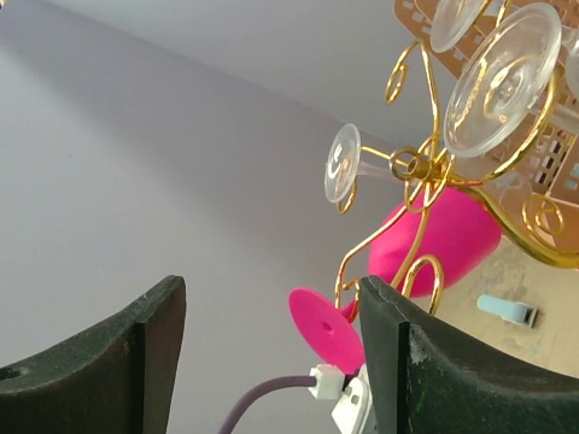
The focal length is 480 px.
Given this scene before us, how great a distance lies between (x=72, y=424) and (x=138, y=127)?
92.7 centimetres

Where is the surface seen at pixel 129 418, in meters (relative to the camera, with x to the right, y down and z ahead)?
(-0.031, 0.040, 0.090)

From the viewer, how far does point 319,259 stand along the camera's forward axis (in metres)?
0.95

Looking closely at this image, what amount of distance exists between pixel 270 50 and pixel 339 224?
37.2 centimetres

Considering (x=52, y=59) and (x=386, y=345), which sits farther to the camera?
(x=52, y=59)

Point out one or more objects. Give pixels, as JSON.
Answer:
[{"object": "pink glass", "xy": [442, 236]}, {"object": "gold wire wine glass rack", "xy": [425, 169]}]

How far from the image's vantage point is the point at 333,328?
0.31m

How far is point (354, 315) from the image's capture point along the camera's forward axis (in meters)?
0.34

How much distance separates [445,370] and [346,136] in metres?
0.35

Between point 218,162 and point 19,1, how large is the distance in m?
0.51

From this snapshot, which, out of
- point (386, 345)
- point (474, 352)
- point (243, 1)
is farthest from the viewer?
point (243, 1)

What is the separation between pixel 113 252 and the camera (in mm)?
840

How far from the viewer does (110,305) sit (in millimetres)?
809

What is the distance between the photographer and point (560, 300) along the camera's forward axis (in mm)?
576

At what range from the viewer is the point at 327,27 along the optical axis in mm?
851

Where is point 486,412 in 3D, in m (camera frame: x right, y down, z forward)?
(0.025, 0.025, 0.060)

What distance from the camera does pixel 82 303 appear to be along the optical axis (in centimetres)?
79.8

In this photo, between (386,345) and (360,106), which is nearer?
(386,345)
